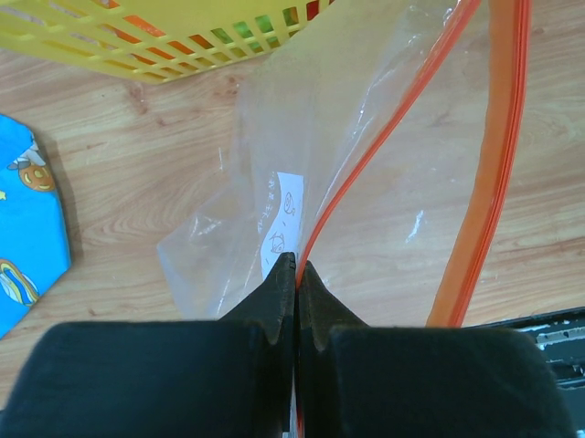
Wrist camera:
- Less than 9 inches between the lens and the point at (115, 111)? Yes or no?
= no
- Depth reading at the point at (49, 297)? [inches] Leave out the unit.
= 14.4
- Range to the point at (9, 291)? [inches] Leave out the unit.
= 13.6
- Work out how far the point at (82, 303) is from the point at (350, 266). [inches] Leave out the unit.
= 10.9
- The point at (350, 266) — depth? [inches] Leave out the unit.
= 13.7
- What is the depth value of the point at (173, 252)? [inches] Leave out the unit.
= 13.9
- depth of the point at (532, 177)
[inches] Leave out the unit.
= 12.9
